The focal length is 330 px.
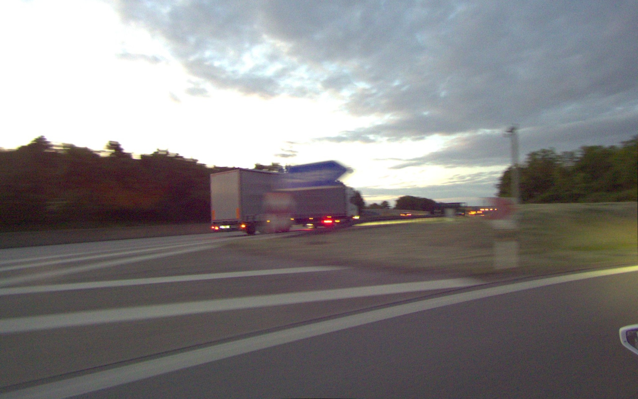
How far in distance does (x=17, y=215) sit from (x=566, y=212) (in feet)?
191

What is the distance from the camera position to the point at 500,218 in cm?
765

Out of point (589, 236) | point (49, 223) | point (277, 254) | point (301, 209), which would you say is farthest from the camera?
point (49, 223)

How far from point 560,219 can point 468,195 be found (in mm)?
8717

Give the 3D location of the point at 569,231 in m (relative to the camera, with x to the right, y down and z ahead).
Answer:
(9.71, 1.13, 12.80)

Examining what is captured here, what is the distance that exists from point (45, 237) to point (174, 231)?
28.6 feet

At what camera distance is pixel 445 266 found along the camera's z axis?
7769 millimetres

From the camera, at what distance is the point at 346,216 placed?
31.2 m

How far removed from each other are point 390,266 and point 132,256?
281 inches

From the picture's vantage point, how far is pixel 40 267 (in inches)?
295

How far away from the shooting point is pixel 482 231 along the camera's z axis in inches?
482

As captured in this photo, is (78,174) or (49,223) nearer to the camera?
(49,223)

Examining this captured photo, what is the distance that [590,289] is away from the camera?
5.81 metres

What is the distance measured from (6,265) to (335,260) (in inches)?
326

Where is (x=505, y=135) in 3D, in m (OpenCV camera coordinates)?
(20.14, -7.01, 35.79)

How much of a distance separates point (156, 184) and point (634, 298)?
61987 millimetres

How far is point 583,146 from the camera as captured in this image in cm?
7412

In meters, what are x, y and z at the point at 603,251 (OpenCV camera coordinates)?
(9.71, 1.63, 11.25)

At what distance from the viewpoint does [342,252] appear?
31.2ft

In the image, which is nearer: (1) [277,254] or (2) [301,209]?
(1) [277,254]

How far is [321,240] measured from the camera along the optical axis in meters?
12.4

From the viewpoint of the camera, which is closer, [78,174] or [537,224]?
[537,224]

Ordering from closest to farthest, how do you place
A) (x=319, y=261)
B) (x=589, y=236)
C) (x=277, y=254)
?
(x=319, y=261)
(x=277, y=254)
(x=589, y=236)
